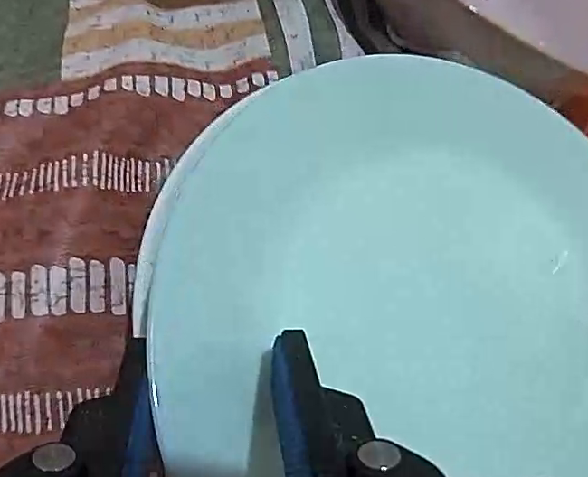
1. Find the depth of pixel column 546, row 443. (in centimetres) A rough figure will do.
Roughly 15 centimetres from the viewpoint.
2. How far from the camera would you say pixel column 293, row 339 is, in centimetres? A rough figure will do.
Its depth is about 12 centimetres.
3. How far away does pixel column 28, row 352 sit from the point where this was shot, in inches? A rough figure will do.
6 inches from the camera.
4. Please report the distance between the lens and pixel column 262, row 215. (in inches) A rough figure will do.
About 5 inches.
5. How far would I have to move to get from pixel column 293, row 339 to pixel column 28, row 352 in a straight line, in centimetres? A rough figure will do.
Somewhere around 9 centimetres.
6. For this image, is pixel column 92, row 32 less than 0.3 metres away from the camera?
Yep.
